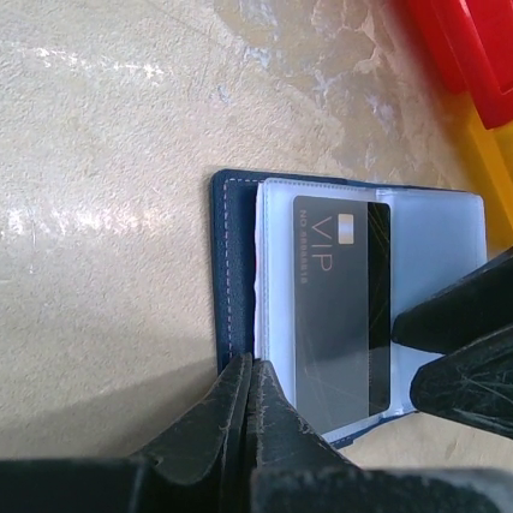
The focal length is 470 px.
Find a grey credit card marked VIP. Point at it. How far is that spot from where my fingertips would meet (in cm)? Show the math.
Where the fingertips would meet: at (250, 369), depth ≈ 14.8 cm
Grey credit card marked VIP: at (336, 294), depth ≈ 17.2 cm
Forward = object depth - fingertip depth = 17.2 - 14.8 = 2.4 cm
Right of the fingertips ≈ 3.0 cm
Down from the fingertips ≈ -2.3 cm
Distance = √(forward² + right² + down²) = √(2.4² + 3.0² + (-2.3)²) = 4.5 cm
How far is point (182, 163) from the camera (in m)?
0.139
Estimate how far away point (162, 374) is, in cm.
13.7
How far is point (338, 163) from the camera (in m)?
0.186
